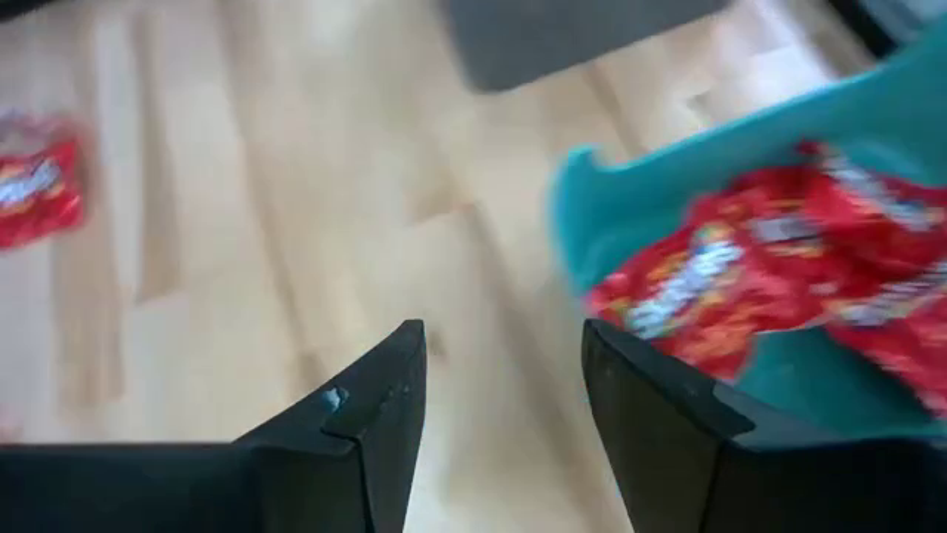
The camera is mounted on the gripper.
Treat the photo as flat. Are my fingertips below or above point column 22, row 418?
In the photo, the fingertips are above point column 22, row 418.
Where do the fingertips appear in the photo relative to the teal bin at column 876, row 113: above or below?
The fingertips appear below the teal bin at column 876, row 113 in the photo.
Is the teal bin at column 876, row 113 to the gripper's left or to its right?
I'm going with right.
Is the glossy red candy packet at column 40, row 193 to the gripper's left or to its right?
I'm going with left.
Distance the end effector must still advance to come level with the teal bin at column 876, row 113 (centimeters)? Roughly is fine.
Approx. 13 cm.
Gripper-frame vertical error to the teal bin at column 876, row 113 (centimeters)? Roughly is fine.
Move 4 cm up.
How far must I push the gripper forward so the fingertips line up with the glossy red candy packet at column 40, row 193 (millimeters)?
Looks like 200 mm.
